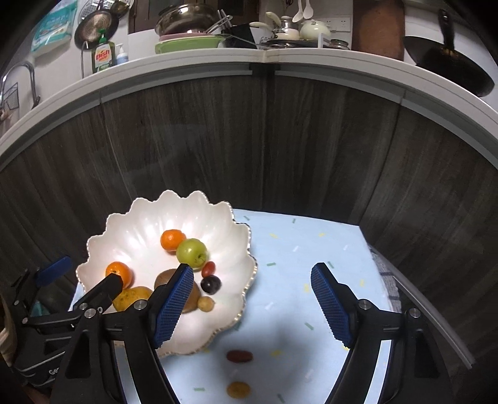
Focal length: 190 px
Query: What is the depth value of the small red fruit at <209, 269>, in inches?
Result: about 10.9 in
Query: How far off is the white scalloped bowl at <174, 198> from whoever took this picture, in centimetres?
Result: about 33.4 cm
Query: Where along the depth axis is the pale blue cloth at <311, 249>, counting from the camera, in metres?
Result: about 0.327 m
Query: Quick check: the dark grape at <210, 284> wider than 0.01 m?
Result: yep
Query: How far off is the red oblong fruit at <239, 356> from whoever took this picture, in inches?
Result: about 7.4 in
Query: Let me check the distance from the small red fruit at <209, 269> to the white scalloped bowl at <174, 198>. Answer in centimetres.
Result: about 14.8 cm
